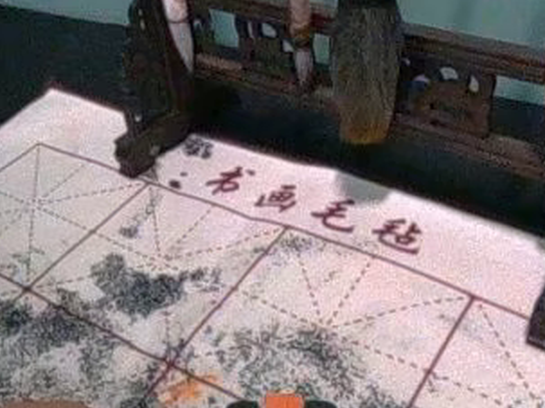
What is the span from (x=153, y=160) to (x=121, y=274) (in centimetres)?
9.3

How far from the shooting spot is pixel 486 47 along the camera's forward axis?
11.42 inches

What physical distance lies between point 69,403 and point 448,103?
0.208 meters

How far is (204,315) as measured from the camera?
331 millimetres

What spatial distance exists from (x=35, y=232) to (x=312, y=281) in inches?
6.44

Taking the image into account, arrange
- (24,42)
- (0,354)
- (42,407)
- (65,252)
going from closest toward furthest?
1. (42,407)
2. (0,354)
3. (65,252)
4. (24,42)

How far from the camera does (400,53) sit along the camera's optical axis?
12.04 inches

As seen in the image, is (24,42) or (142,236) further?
(24,42)

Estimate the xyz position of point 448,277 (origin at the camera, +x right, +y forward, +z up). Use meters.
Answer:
(0.082, 0.332, -0.034)

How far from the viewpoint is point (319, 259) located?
1.150 feet

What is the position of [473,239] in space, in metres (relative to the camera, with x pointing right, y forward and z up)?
(0.098, 0.350, -0.018)

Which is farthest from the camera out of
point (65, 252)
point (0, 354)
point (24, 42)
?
point (24, 42)

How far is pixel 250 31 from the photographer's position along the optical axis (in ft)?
1.217

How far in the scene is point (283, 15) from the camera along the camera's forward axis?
0.344 m

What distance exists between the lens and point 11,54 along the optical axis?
0.577 metres

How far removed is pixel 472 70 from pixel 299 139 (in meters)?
0.150

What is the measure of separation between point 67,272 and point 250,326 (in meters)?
0.109

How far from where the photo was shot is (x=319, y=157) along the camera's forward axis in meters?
0.416

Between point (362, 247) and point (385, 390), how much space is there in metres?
0.083

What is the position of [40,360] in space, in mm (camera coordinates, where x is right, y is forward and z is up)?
(-108, 326, -73)

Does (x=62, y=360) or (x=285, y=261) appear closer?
(x=62, y=360)

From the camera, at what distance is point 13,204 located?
0.419 m

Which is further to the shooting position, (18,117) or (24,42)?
(24,42)
